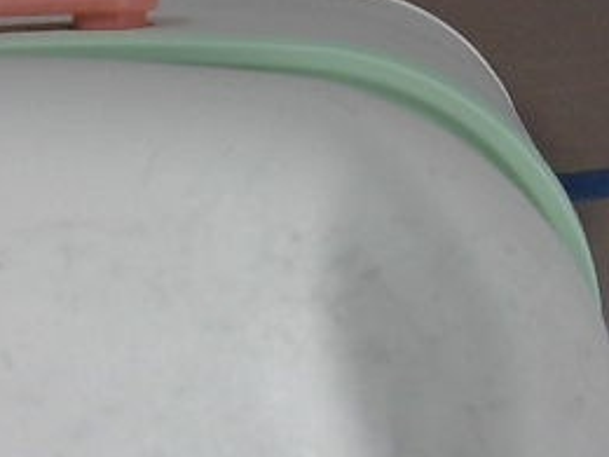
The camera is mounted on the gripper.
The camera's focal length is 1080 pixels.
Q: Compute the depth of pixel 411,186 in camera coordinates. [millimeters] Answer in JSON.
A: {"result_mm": 174}
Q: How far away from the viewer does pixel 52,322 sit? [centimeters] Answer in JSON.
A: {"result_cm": 18.3}
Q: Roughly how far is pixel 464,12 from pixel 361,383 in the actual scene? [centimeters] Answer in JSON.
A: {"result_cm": 19.5}
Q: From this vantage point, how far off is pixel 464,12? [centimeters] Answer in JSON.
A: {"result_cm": 33.8}
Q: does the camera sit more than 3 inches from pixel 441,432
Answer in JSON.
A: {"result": true}
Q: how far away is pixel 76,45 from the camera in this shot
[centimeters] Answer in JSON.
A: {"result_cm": 20.0}
